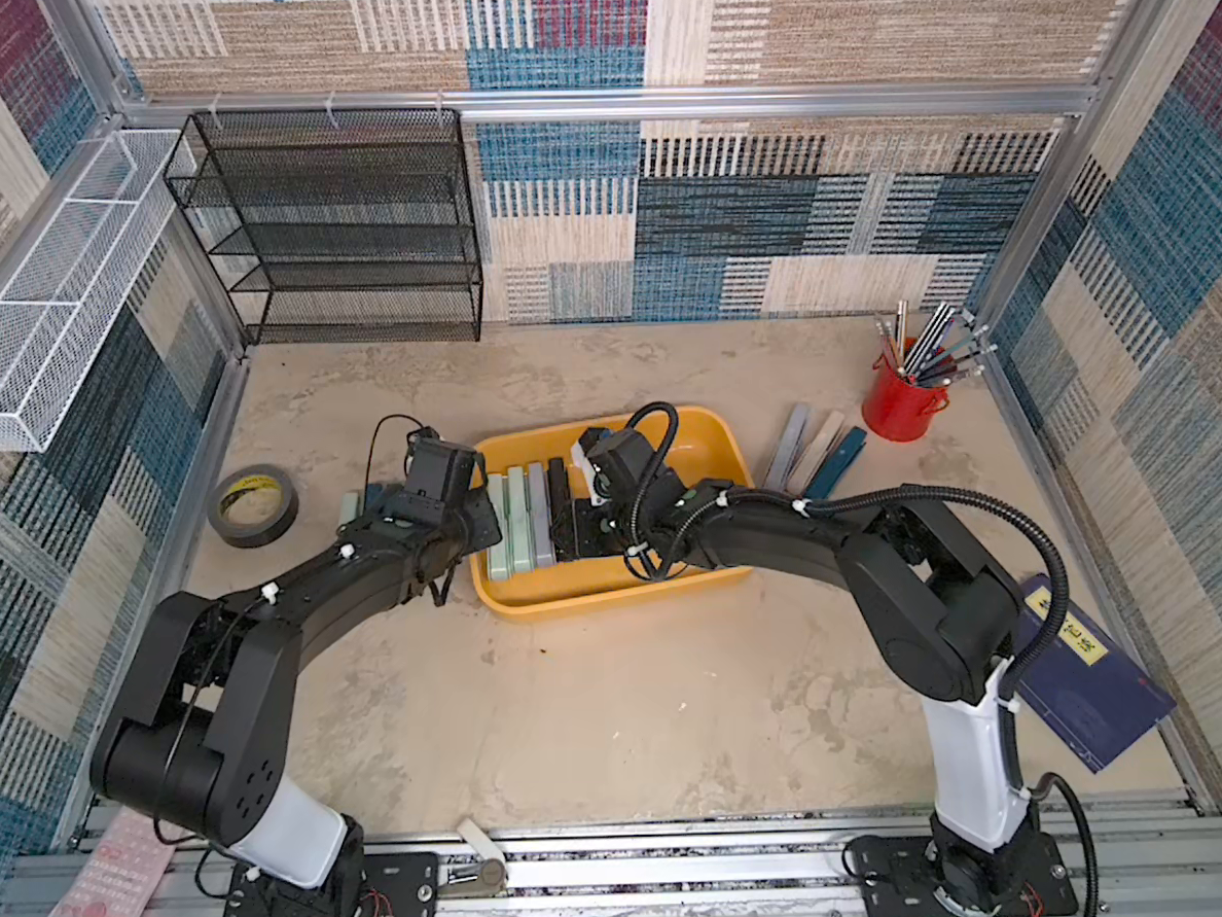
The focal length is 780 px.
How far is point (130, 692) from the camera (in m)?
0.466
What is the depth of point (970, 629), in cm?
53.3
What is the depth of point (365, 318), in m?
1.244
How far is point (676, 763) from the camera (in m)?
0.826
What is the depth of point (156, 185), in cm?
85.5
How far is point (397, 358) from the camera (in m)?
1.199
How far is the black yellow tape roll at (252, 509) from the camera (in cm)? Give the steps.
True span ≈ 11.6 cm
Endpoints: (208, 509), (296, 509)
Span in the image = 296 - 208 = 88 px
Distance = focal length * true span / span in the image = 780 * 11.6 / 88 = 102.8 cm
